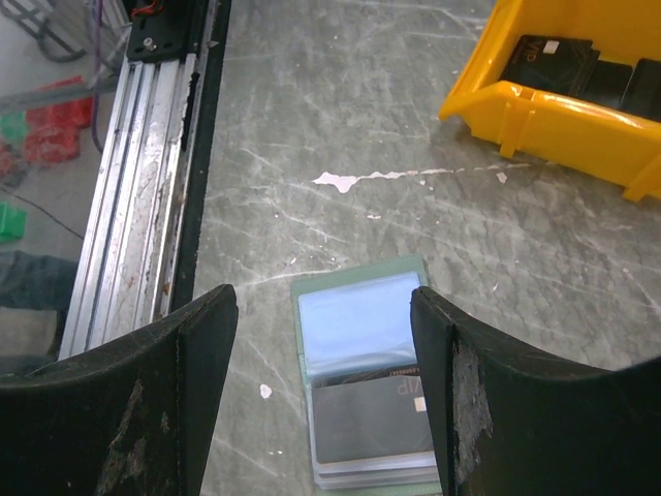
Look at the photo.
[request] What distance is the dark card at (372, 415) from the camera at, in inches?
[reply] Somewhere near 10.5 inches.
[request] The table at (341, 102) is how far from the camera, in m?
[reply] Approximately 0.365 metres.
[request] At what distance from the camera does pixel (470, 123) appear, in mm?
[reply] I'd say 305 millimetres.
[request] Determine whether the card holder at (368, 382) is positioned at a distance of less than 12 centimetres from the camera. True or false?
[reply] false
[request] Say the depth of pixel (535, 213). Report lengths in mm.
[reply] It's 299 millimetres away.
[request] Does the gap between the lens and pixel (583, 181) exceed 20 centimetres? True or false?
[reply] true
